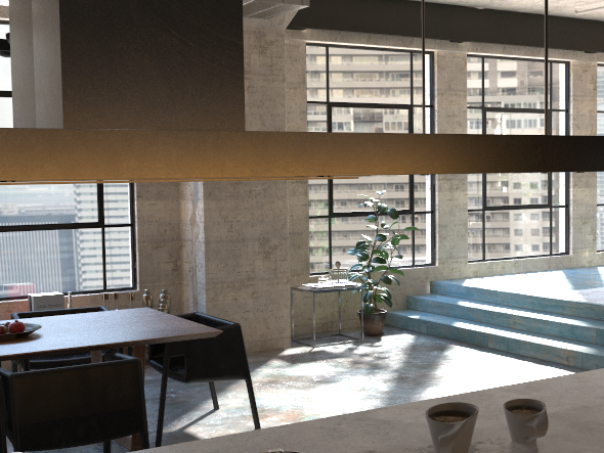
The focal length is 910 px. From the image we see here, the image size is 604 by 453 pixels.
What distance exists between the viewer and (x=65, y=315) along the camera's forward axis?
640 centimetres

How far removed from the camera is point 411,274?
10565mm

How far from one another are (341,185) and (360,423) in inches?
294

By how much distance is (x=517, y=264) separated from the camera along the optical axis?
37.4 ft

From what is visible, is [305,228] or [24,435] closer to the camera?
[24,435]

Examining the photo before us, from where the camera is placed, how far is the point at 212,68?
1840 millimetres

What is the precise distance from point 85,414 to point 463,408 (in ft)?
9.20

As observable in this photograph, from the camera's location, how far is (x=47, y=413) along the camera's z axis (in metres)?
4.63

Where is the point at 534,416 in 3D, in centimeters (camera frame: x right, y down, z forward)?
(64, 52, 247)

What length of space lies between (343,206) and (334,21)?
2.01 metres

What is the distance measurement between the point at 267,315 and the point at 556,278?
3780 mm

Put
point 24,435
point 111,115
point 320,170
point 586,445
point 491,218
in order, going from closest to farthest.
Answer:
point 111,115 → point 320,170 → point 586,445 → point 24,435 → point 491,218

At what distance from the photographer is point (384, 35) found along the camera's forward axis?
10.2m

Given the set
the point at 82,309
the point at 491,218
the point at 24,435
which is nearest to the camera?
the point at 24,435

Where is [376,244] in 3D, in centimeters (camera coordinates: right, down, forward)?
(85, 21, 1039)

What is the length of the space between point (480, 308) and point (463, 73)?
3029 millimetres

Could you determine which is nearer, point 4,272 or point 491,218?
point 4,272

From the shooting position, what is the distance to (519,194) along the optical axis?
1148cm

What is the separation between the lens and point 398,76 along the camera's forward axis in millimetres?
10455

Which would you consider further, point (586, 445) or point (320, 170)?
point (586, 445)

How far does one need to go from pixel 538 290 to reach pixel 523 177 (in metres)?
2.32

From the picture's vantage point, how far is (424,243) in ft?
35.2

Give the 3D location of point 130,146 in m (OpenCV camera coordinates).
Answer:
(-0.32, -0.15, 1.68)
